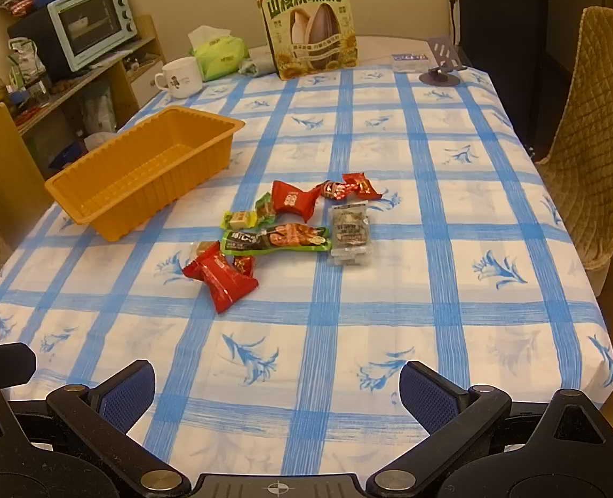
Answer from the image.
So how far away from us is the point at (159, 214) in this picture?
Somewhere near 52.2 cm.

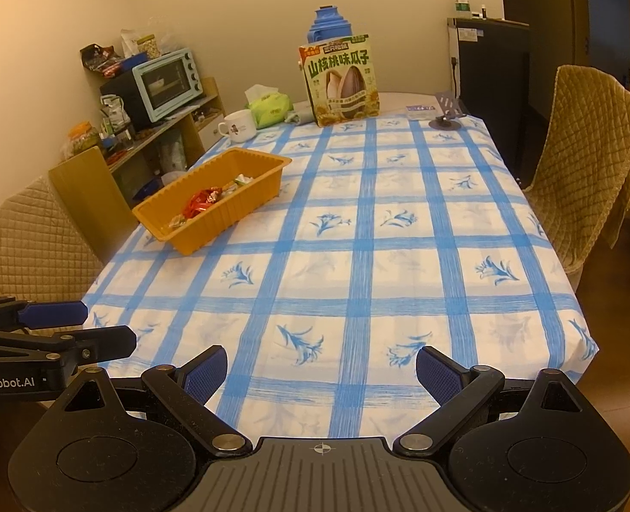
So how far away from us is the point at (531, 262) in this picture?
Somewhere near 35.9 cm.

